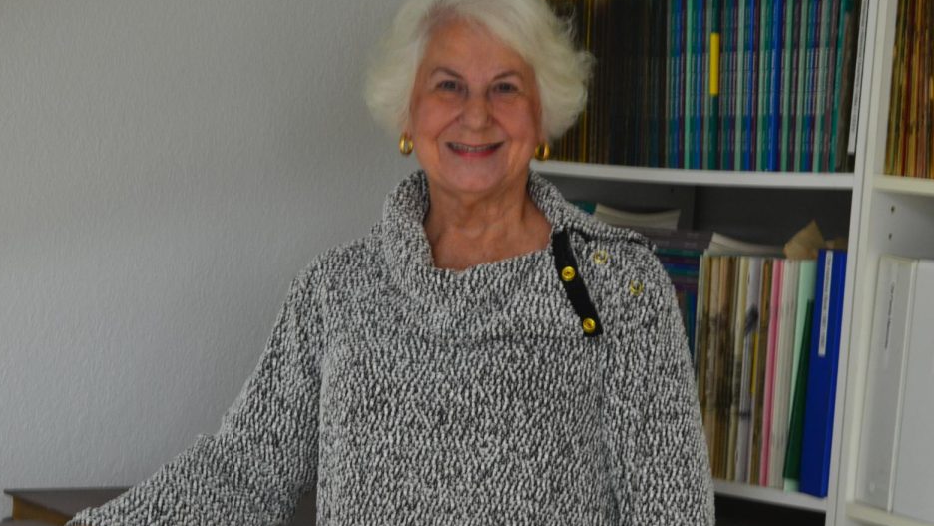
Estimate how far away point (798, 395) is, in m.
2.018
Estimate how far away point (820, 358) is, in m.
1.985
